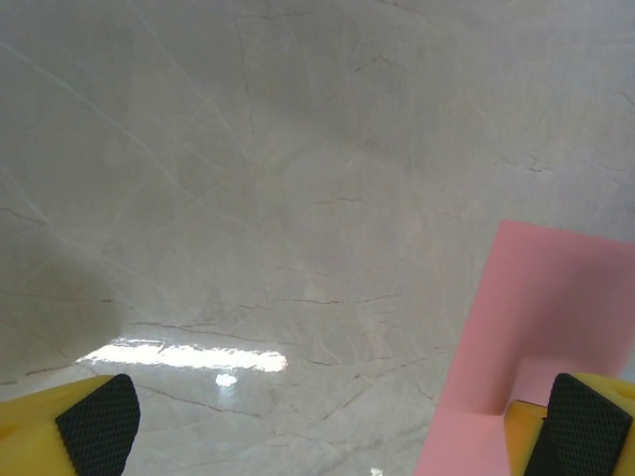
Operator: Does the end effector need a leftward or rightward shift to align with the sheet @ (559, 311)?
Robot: Going by the photo, right.
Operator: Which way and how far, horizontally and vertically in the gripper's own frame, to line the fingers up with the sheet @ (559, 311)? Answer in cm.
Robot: It's 11.8 cm to the right and 6.1 cm down in the gripper's frame.
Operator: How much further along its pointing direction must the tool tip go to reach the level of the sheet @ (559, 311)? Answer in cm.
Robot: Looks like 11.5 cm.
